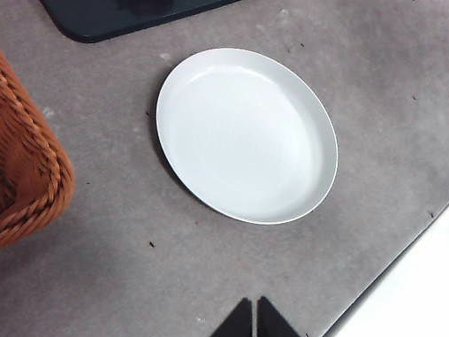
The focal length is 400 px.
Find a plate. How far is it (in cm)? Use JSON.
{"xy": [246, 132], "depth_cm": 40.0}
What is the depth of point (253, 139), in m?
0.401
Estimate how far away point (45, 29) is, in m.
0.354
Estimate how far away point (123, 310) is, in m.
0.305
